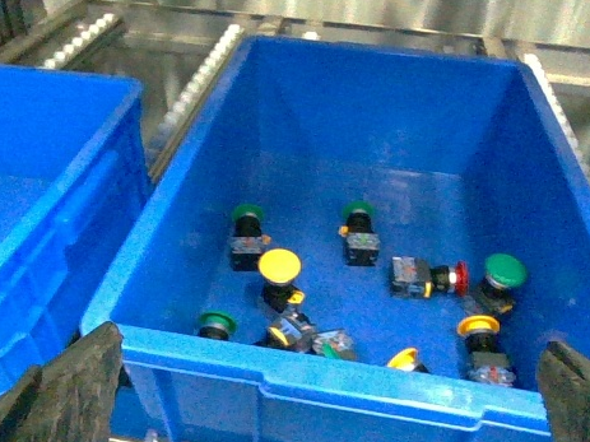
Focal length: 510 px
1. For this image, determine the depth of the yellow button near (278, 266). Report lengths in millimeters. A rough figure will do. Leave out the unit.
518
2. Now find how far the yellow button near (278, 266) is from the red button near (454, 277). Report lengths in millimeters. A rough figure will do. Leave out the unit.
193
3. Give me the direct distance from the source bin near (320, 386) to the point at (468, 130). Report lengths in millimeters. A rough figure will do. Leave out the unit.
505
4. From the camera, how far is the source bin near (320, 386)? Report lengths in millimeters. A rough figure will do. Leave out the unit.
279
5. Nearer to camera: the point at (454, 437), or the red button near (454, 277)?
point at (454, 437)
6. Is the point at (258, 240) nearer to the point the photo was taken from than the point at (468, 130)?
yes
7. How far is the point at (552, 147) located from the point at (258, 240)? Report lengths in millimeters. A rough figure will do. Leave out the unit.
314
